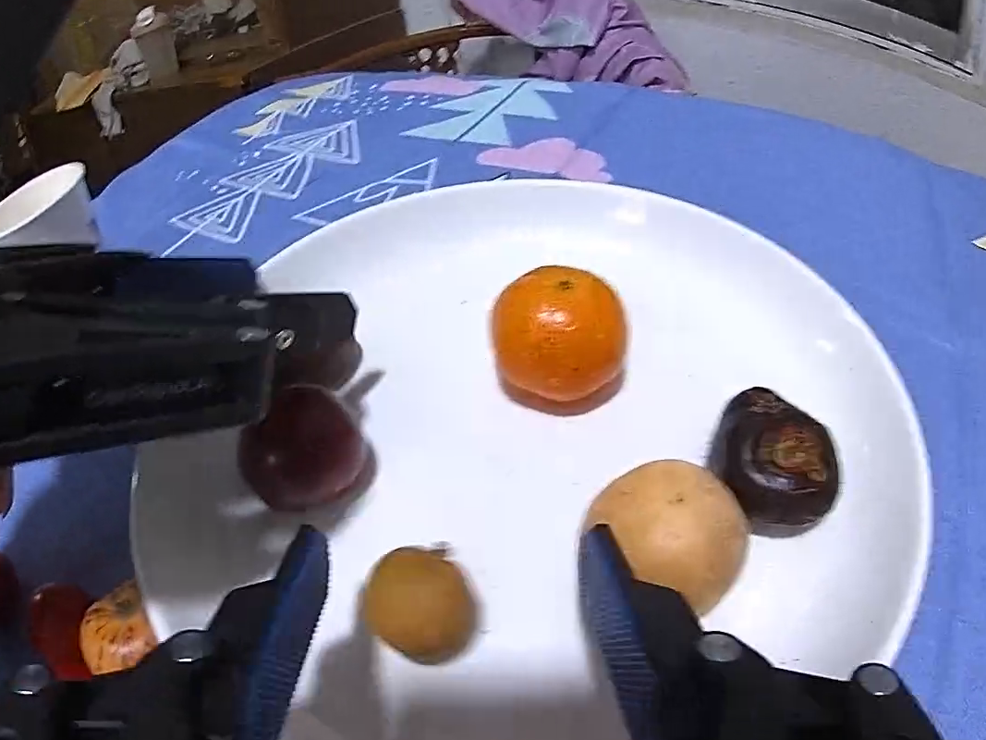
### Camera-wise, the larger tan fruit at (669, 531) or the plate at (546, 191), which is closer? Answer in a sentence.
For the larger tan fruit at (669, 531) versus the plate at (546, 191), closer to the camera is the larger tan fruit.

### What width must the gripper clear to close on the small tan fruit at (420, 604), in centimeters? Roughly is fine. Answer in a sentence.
The estimated width of the small tan fruit at (420, 604) is 3 cm.

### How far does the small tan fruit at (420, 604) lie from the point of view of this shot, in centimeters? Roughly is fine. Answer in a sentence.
In this image, the depth of the small tan fruit at (420, 604) is roughly 13 cm.

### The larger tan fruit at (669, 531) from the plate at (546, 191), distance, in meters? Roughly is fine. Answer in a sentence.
Taking depth into account, the larger tan fruit at (669, 531) and the plate at (546, 191) are 0.17 m apart.

